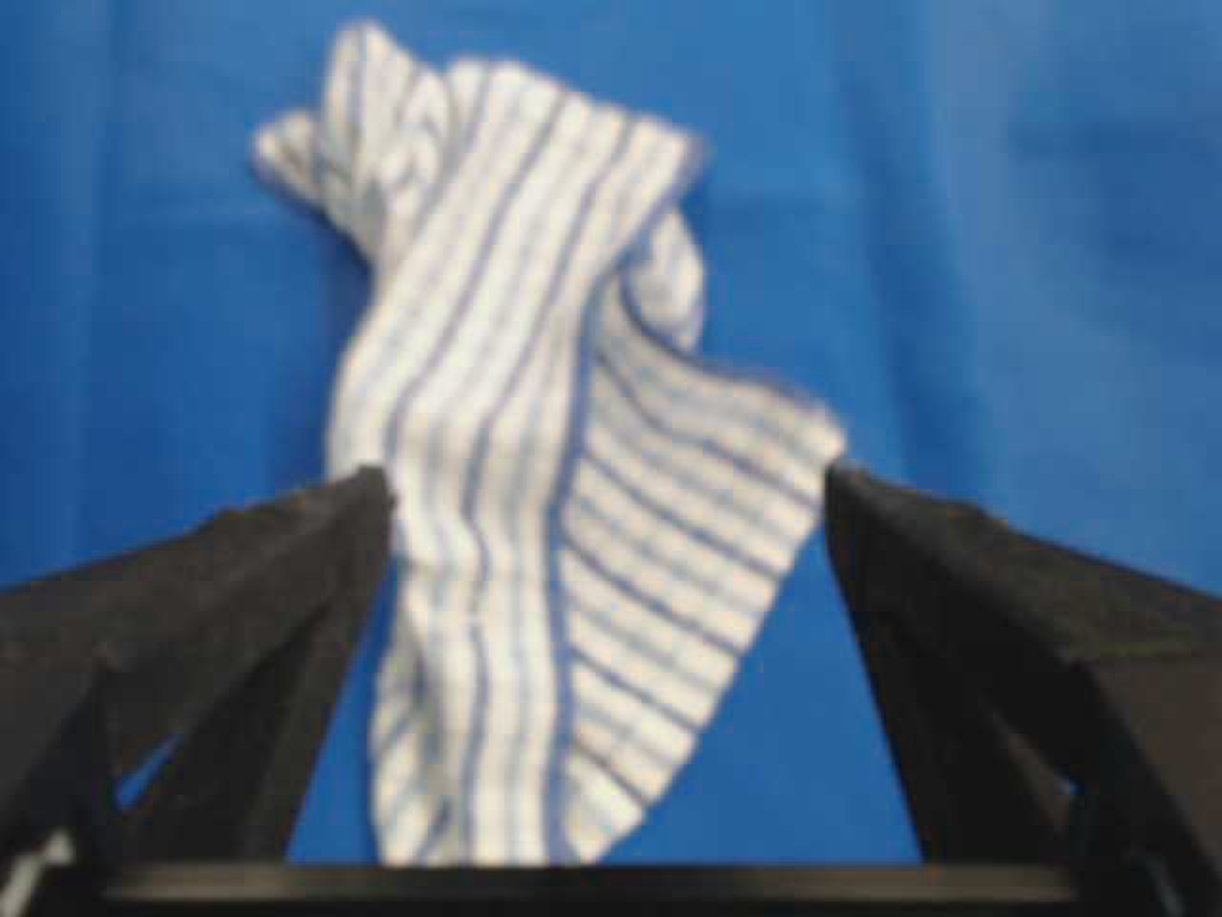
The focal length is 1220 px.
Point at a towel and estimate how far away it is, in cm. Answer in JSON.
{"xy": [608, 491], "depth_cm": 39.3}
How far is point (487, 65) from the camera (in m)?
0.460
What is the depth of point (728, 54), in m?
0.466
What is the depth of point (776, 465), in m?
0.401
